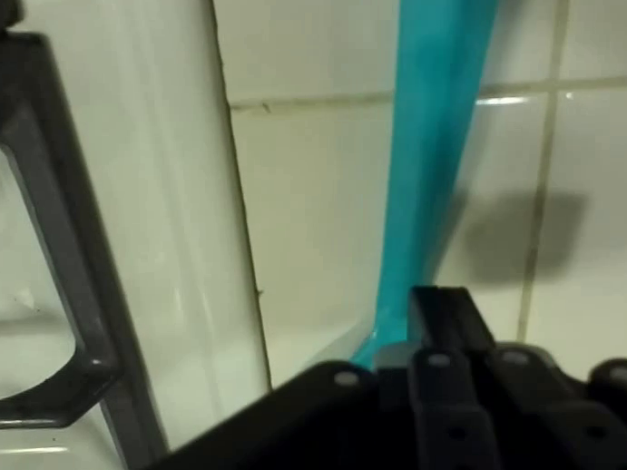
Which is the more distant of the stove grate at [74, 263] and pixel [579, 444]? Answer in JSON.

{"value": "stove grate at [74, 263]"}

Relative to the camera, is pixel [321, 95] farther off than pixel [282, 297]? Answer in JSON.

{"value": false}

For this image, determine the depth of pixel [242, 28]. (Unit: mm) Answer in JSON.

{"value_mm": 157}

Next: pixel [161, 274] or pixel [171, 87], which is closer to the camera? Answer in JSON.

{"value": "pixel [171, 87]"}

